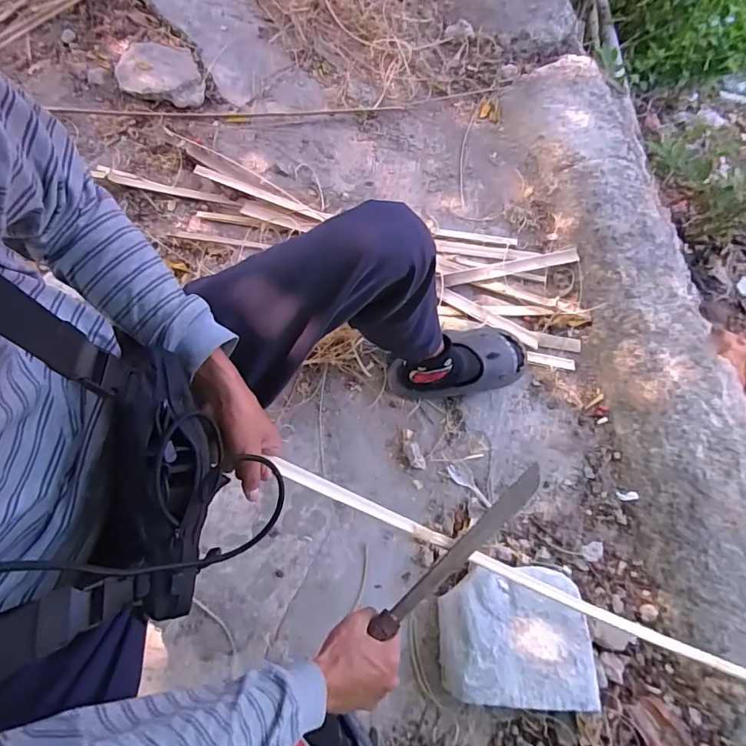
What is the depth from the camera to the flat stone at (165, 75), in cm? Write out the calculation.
Edges: (115, 66), (205, 89)
True size across the view: about 23.7 cm
Size in the image = sqrt((205 - 115)^2 + (89 - 66)^2) = 93 px
Focal length: about 480 px
Depth = focal length * true size / size in the image = 480 * 23.7 / 93 = 122.3 cm
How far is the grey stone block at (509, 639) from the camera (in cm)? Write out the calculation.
Edges: (438, 639), (592, 639)
True size across the view: about 26.2 cm
Size in the image = 592 - 438 = 154 px
Depth = focal length * true size / size in the image = 480 * 26.2 / 154 = 81.7 cm
